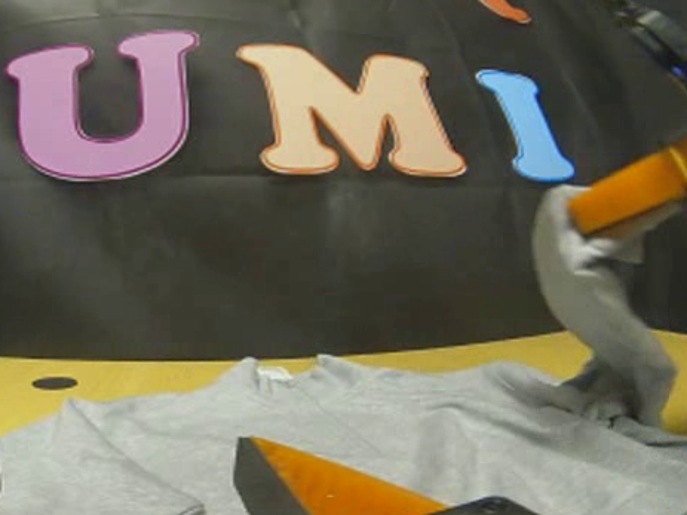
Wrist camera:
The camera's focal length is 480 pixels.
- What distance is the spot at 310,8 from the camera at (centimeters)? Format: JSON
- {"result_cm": 73.2}
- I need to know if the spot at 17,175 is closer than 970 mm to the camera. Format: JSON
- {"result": true}
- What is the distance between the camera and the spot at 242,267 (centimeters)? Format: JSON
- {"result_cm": 64.6}
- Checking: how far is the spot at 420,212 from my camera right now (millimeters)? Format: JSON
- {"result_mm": 750}
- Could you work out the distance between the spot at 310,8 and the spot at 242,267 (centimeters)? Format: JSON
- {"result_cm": 52.3}
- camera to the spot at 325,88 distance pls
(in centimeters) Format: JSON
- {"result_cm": 70.6}
